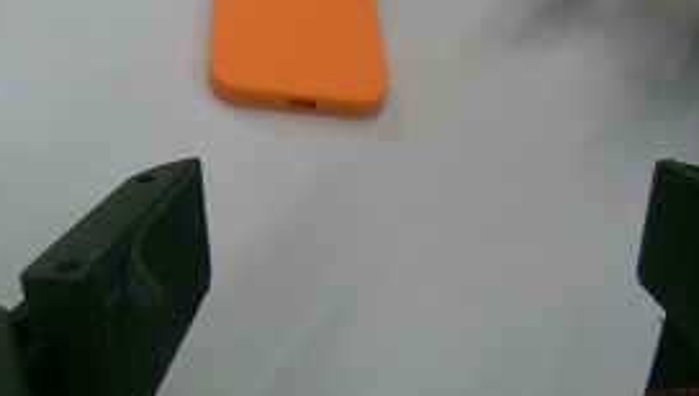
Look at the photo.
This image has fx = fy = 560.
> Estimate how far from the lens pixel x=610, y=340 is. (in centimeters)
Approximately 21.0 cm.
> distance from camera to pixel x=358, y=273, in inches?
Approximately 7.9 in.
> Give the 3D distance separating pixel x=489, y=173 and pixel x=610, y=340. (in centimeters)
Approximately 8.1 cm.
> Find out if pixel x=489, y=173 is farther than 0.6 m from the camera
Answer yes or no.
No.
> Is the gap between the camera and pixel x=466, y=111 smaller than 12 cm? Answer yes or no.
No.
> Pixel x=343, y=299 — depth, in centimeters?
Approximately 19.4 cm.
